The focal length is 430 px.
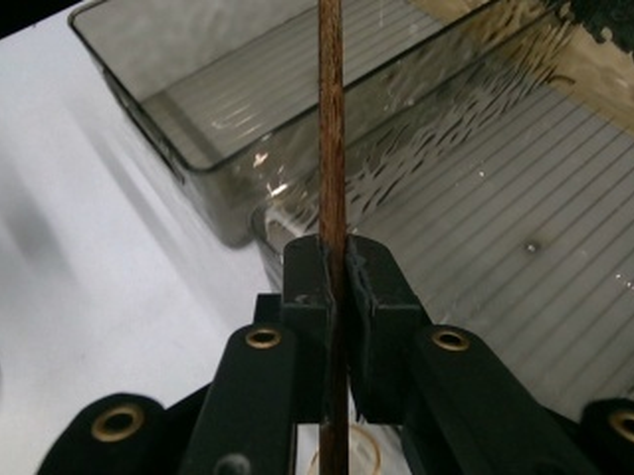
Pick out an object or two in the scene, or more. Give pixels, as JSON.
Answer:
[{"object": "slim brown wooden chopstick", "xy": [329, 119]}]

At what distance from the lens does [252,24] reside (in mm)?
329

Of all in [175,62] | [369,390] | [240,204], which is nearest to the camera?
[369,390]

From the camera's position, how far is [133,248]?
9.97 inches

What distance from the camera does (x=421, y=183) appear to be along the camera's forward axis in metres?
0.270

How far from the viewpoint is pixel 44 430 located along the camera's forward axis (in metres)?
0.205

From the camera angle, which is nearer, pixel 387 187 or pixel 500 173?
pixel 387 187

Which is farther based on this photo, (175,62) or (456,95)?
(175,62)

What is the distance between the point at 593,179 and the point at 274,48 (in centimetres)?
23.6

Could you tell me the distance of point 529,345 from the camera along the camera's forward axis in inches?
8.67

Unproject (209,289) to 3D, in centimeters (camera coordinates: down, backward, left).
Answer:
(3.0, -23.9, 6.1)

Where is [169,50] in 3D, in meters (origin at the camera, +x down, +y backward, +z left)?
(-0.133, -0.299, 0.105)

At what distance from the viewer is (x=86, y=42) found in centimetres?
22.8

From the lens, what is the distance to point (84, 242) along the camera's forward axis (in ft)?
0.841

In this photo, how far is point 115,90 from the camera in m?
0.232

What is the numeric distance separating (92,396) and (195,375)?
54 mm

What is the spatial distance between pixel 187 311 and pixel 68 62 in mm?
248

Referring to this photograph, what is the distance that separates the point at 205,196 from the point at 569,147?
22.8 cm
